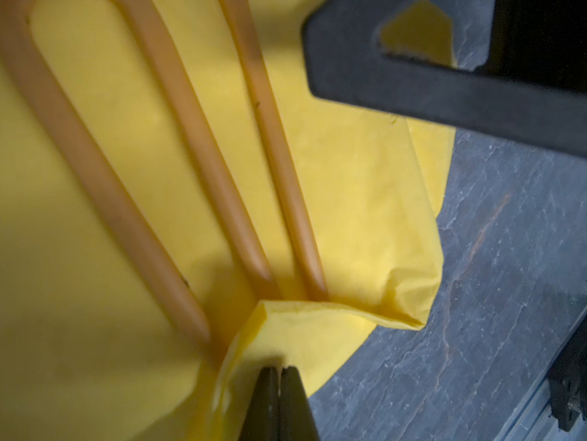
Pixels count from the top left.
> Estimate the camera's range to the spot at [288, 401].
3.0 inches
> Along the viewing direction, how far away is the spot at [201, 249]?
3.4 inches
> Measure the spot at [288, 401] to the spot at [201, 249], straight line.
1.9 inches
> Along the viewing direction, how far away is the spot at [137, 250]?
3.0 inches
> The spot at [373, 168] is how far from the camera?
4.4 inches
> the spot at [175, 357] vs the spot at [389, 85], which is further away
The spot at [175, 357]
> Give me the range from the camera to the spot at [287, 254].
4.0 inches
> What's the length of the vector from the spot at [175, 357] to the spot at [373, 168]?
3.7 inches
